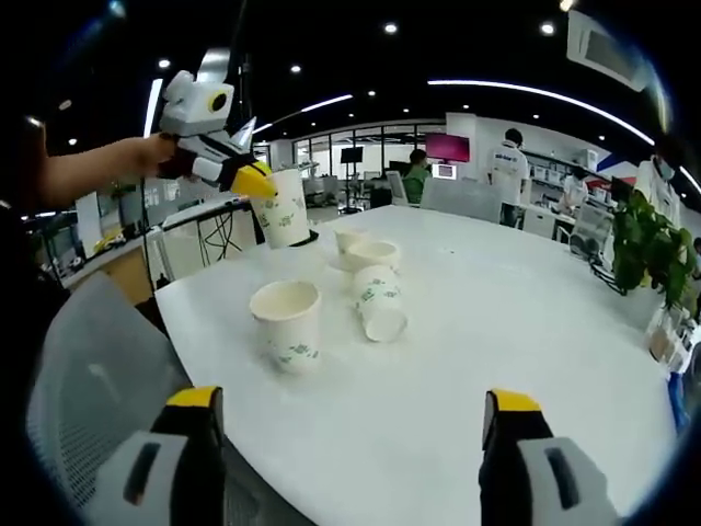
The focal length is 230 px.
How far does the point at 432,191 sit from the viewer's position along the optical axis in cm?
112.5

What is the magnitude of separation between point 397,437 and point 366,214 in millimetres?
968

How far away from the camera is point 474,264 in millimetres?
504

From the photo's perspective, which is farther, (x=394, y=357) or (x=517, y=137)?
(x=517, y=137)

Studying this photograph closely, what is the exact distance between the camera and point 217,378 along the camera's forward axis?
0.737ft

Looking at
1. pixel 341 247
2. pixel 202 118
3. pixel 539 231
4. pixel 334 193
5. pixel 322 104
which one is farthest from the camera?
pixel 334 193

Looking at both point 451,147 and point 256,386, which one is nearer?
point 256,386

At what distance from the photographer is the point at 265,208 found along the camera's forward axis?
236 mm

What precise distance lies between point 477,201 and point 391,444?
1.150m

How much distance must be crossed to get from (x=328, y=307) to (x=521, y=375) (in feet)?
0.990

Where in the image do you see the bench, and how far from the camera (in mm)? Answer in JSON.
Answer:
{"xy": [527, 329], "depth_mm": 283}

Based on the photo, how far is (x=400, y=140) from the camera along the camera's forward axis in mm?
4595

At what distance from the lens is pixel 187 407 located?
71mm

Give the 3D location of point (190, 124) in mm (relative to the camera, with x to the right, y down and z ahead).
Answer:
(-170, -163, 154)

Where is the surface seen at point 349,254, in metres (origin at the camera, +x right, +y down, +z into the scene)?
(-0.004, -0.037, 0.347)

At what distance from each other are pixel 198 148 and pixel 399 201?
217.6 cm

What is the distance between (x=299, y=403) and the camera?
0.205 meters

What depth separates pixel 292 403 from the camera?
0.204 m

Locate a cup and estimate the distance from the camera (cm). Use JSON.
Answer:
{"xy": [283, 208], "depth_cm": 23.7}
